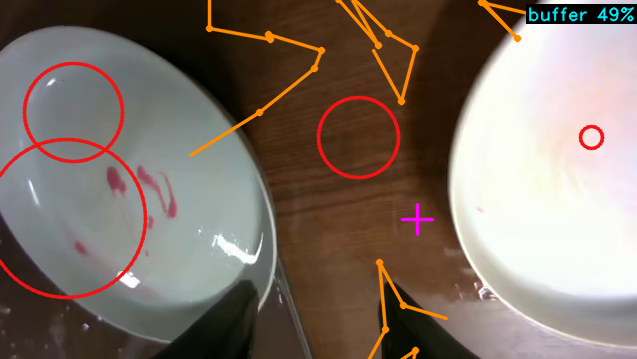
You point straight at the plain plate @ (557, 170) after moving 12.3 centimeters to the right and 0.7 centimeters up.
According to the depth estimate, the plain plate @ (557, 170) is 16.2 centimeters from the camera.
